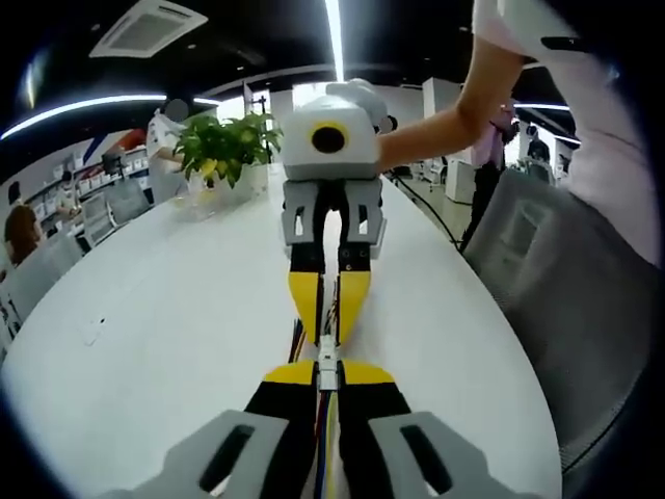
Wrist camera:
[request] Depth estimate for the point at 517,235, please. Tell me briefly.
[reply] In this image, the depth of the point at 517,235 is roughly 23.4 centimeters.
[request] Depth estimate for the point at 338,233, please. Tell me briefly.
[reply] In this image, the depth of the point at 338,233 is roughly 41.7 centimeters.
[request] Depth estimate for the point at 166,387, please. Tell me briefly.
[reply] In this image, the depth of the point at 166,387 is roughly 14.1 centimeters.
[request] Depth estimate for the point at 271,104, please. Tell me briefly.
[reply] In this image, the depth of the point at 271,104 is roughly 461.7 centimeters.
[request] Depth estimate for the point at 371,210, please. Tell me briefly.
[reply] In this image, the depth of the point at 371,210 is roughly 16.5 centimeters.
